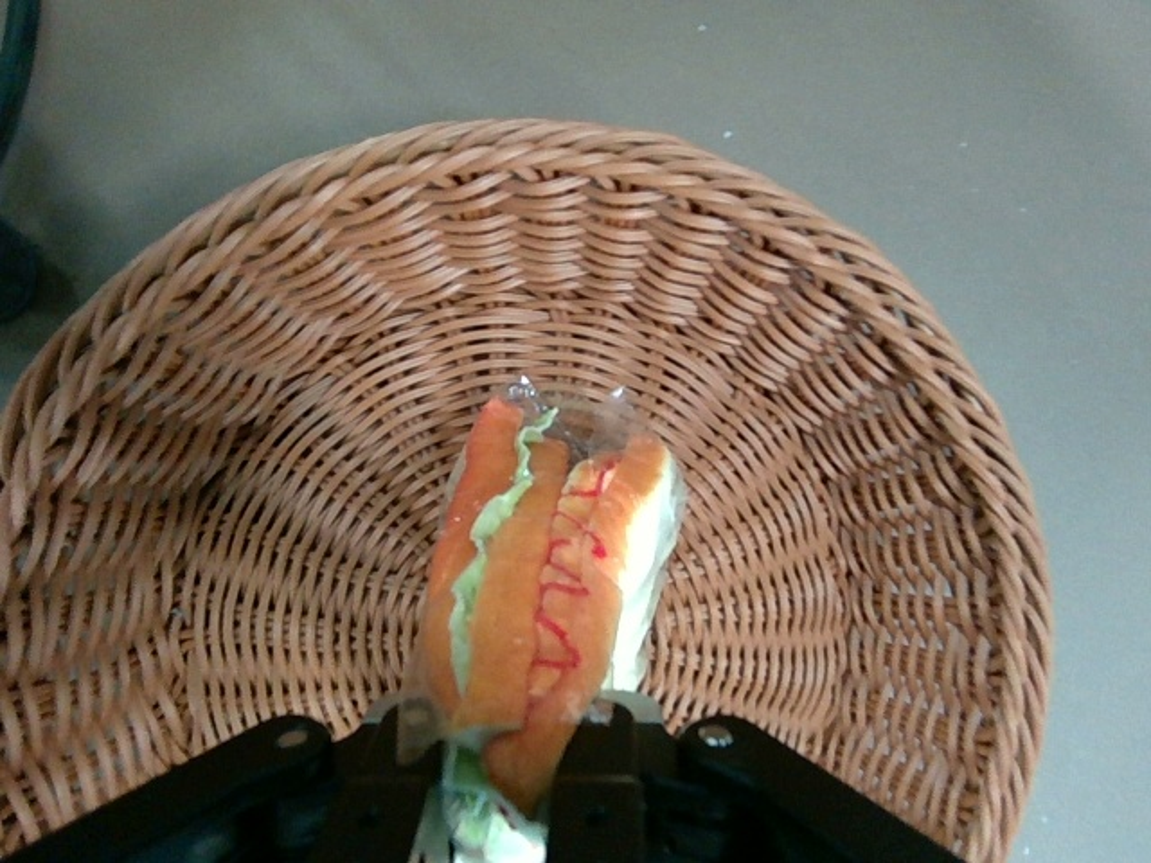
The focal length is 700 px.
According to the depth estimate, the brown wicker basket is 21.1 centimetres from the camera.
